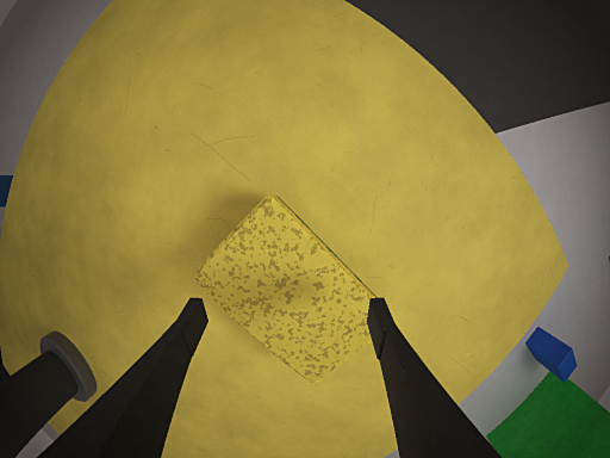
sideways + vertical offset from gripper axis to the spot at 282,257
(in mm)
left by 2 millimeters, up by 13 millimeters
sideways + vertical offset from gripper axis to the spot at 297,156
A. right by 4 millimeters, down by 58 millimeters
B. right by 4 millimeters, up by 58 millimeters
B. right by 4 millimeters, up by 58 millimeters
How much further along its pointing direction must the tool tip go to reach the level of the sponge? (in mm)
23 millimeters
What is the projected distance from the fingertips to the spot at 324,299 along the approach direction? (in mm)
22 millimeters
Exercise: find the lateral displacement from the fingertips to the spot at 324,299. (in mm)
right by 19 millimeters
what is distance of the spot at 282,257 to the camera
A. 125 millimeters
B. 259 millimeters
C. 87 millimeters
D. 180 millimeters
A. 125 millimeters
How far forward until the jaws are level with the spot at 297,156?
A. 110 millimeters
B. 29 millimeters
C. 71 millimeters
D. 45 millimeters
C. 71 millimeters
